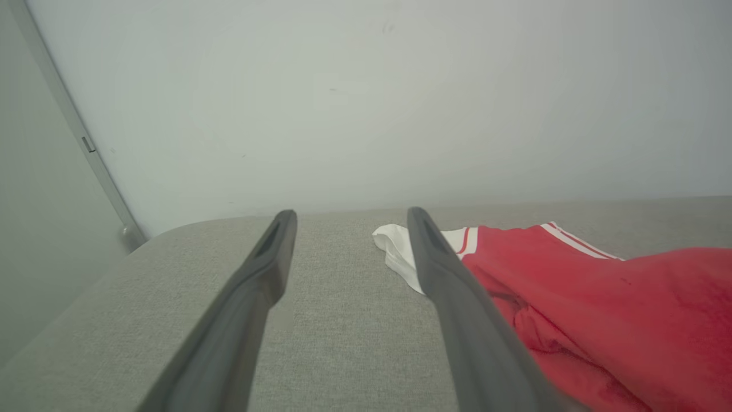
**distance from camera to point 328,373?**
20.1 cm.

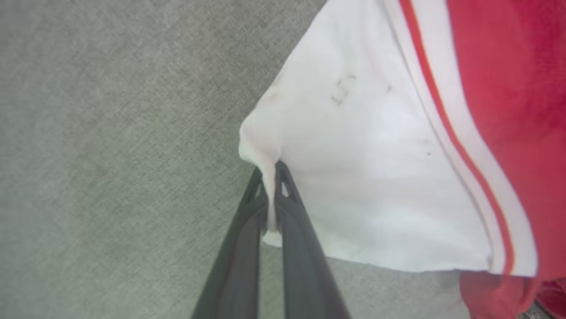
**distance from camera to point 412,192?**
10.3 cm.

